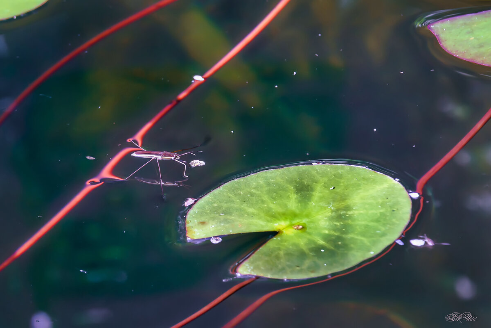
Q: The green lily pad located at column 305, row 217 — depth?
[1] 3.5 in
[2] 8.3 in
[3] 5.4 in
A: 1
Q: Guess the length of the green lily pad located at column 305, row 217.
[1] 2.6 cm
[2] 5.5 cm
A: 2
